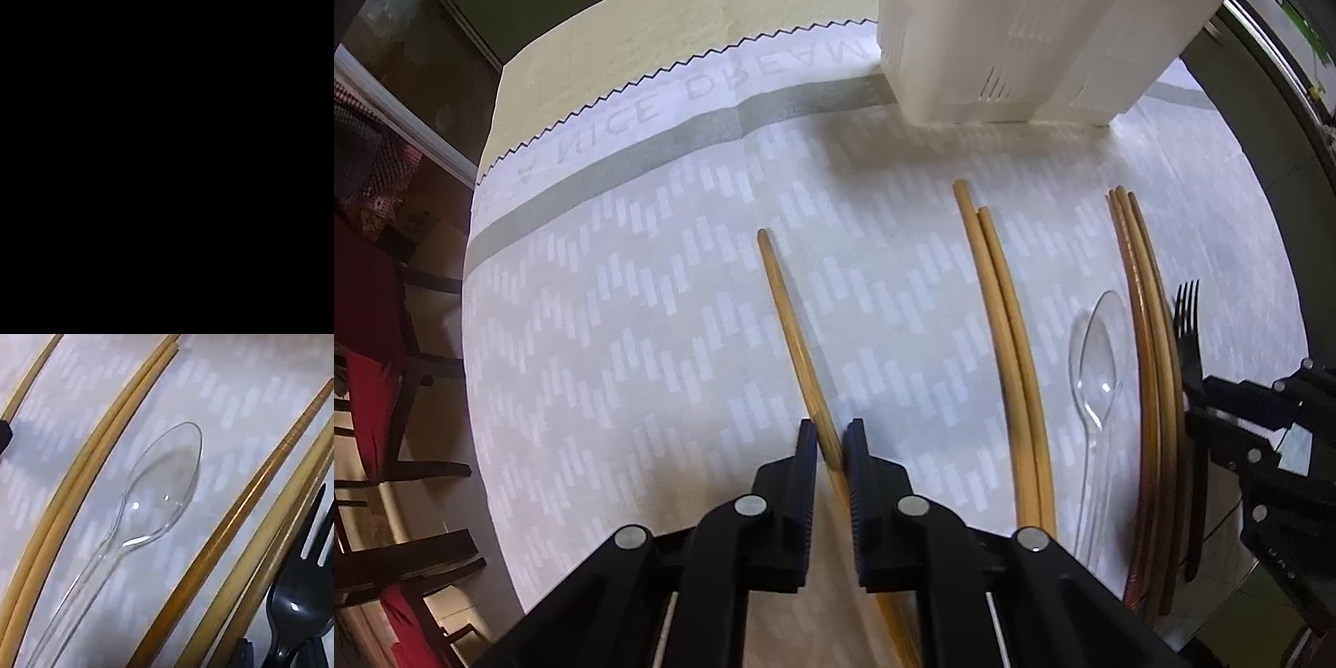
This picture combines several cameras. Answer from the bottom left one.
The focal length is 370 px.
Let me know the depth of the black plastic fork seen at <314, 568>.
~0.120 meters
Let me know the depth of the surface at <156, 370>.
~0.175 meters
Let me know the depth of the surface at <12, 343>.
~0.231 meters
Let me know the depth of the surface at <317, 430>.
~0.140 meters
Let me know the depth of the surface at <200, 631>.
~0.128 meters
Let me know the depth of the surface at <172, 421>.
~0.162 meters
